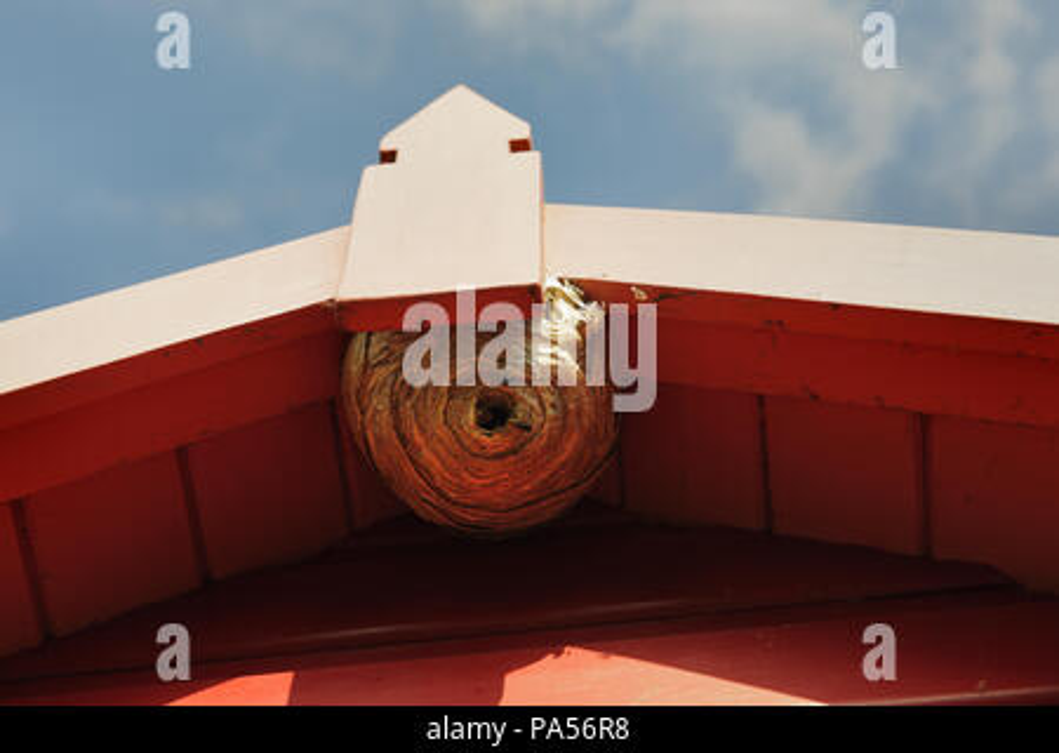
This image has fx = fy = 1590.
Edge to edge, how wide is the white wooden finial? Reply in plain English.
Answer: Maybe 0.18 m.
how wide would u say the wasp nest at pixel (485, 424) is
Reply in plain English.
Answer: About 0.23 m, judging by the image.
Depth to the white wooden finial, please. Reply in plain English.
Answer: Roughly 1.39 m from the viewpoint.
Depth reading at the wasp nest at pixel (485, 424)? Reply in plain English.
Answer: It's 1.37 m away.
